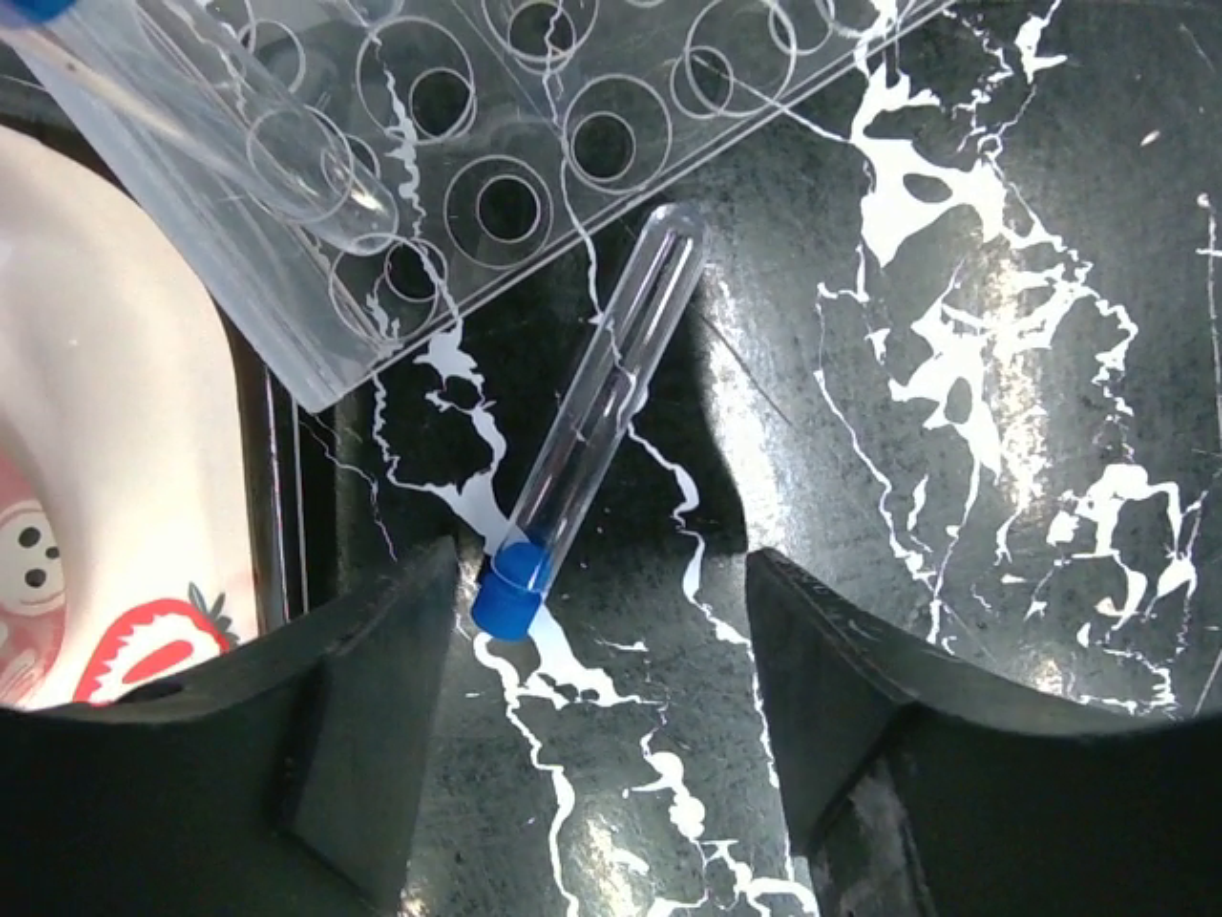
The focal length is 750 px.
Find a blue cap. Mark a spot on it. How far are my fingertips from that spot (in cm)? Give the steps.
Where the fingertips would meet: at (604, 562), depth ≈ 14.9 cm
Blue cap: at (506, 606), depth ≈ 14.5 cm
Ahead = object depth - fingertip depth = 14.5 - 14.9 = -0.4 cm
Right of the fingertips ≈ -1.9 cm
Down from the fingertips ≈ 0.8 cm
Straight-line distance = √(ahead² + right² + down²) = √((-0.4)² + (-1.9)² + 0.8²) = 2.1 cm
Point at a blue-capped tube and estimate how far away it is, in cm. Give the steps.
Pixel: (608, 390)
Opposite edges: (496, 637), (690, 209)
Size in pixels = √((690 - 496)² + (637 - 209)²) = 470 px
Physical size ≈ 8.8 cm
Depth = focal length × physical size / size in pixels = 750 × 8.8 / 470 = 14.0 cm
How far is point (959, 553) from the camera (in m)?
0.164
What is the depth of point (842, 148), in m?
0.132
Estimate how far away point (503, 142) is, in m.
0.125
